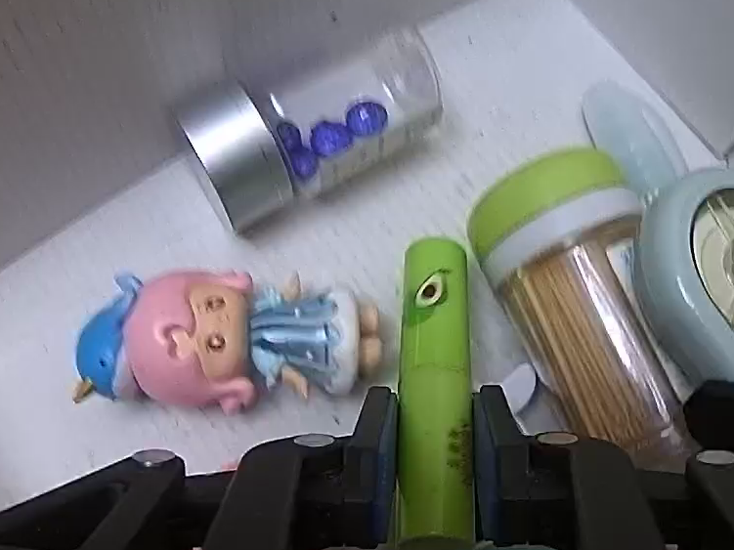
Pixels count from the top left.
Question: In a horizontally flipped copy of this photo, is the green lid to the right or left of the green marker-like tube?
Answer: Left

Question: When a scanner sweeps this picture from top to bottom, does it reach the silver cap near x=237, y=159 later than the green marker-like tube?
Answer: No

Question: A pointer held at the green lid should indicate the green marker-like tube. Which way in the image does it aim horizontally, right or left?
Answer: Left

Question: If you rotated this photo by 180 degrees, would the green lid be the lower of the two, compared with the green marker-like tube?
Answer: Yes

